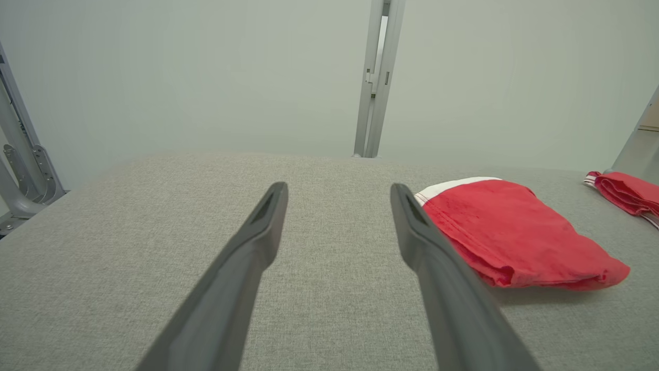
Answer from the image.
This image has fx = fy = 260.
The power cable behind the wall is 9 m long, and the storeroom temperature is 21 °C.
Question: From where this photo was taken, how far away is the garment at <512, 235>?
Answer: 25 cm

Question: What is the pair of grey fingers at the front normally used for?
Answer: Gripping and picking up objects

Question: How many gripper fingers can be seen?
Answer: There are two gripper fingers.

Question: How far back from the lens is pixel <227, 149>?
Answer: 82 cm

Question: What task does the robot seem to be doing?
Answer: Handling or folding cloth items

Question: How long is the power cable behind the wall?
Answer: The power cable is 9 m long.

